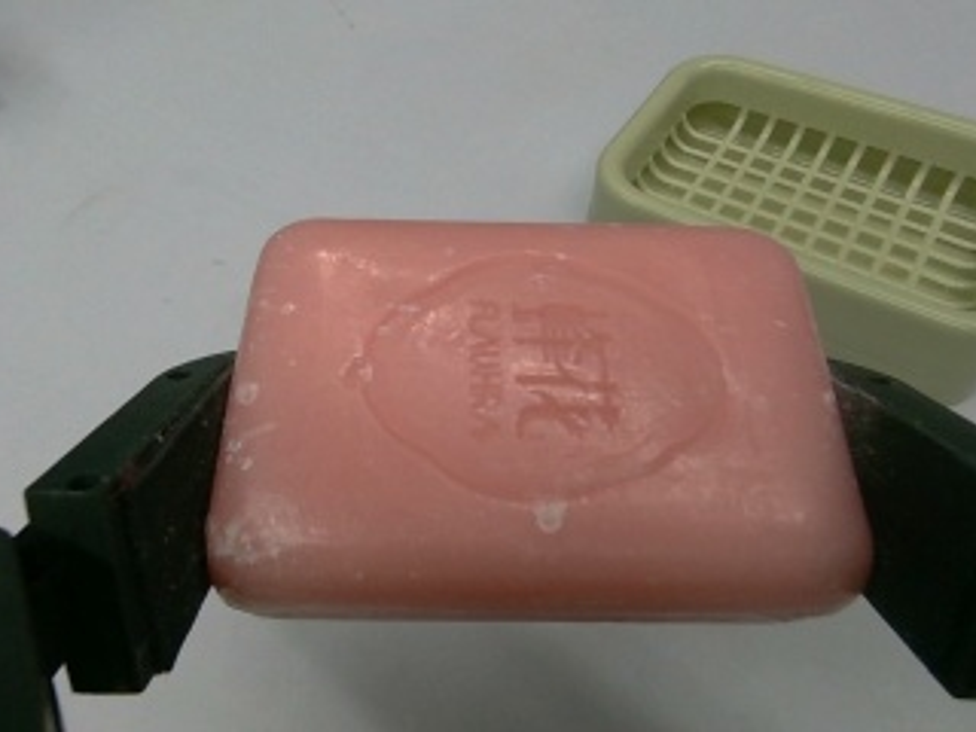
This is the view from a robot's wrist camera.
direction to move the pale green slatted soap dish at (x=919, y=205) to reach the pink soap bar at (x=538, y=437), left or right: left
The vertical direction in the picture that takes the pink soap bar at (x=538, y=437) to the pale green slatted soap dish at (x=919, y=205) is up.
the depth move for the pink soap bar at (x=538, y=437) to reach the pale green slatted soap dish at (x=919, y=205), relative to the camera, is farther
